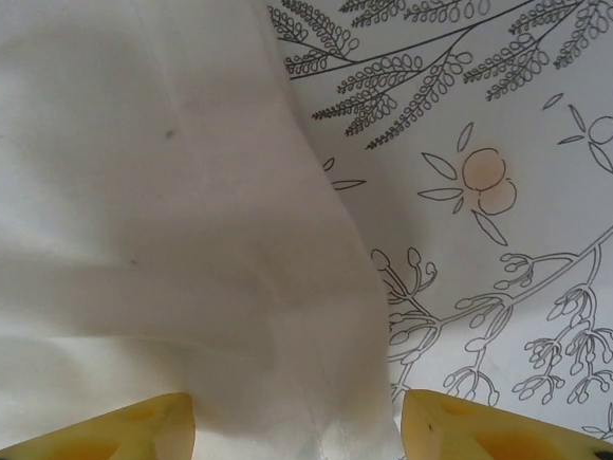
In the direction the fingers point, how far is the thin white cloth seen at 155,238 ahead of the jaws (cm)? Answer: 2 centimetres
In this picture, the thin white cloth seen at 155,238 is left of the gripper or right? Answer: Left
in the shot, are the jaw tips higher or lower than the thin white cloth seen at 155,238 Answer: Lower
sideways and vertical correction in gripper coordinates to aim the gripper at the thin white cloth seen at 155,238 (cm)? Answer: Left 3 centimetres, up 3 centimetres
